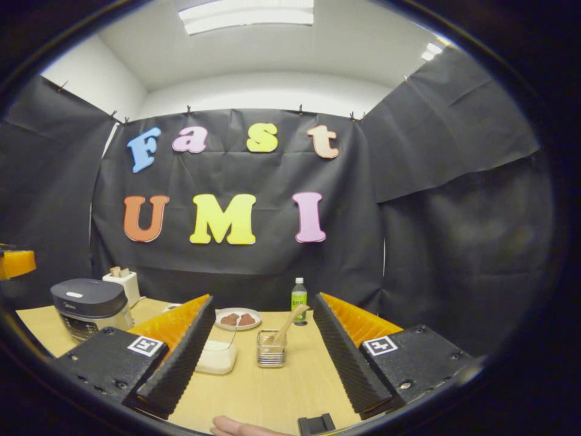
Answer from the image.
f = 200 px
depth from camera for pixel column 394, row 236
100.0 centimetres
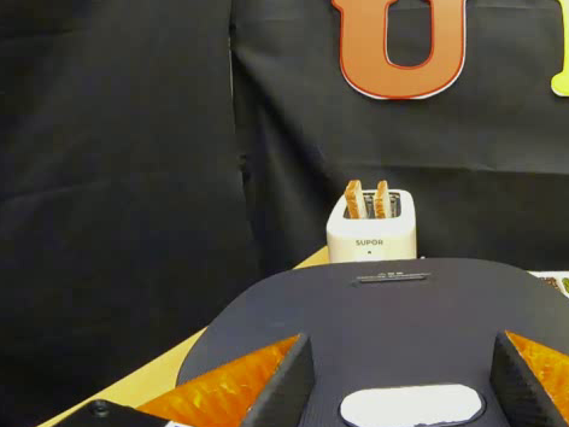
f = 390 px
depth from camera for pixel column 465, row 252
72.8 centimetres
